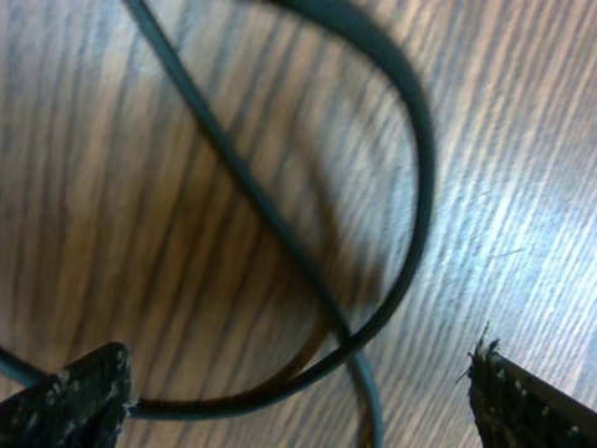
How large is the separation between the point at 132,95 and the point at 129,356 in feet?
0.23

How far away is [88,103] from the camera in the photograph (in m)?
0.09

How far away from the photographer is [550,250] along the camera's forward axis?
121mm

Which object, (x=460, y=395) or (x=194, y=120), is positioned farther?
(x=460, y=395)

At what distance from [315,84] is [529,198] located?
0.07 meters

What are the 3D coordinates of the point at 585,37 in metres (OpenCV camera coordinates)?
(0.075, -0.049, 0.104)

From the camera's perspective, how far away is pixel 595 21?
0.10 meters

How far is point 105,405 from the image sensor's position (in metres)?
0.08

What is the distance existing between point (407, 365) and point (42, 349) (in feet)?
0.34

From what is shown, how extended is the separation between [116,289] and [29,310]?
0.02 metres

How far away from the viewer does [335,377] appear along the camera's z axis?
4.86 inches

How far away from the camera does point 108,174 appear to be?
9.7 centimetres

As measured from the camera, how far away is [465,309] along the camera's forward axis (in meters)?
0.12

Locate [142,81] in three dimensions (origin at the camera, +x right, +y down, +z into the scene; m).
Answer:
(-0.036, -0.033, 0.092)

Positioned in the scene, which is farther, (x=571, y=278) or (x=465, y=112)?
(x=571, y=278)

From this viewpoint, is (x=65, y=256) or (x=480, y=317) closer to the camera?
(x=65, y=256)

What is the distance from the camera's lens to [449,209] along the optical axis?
4.44 inches
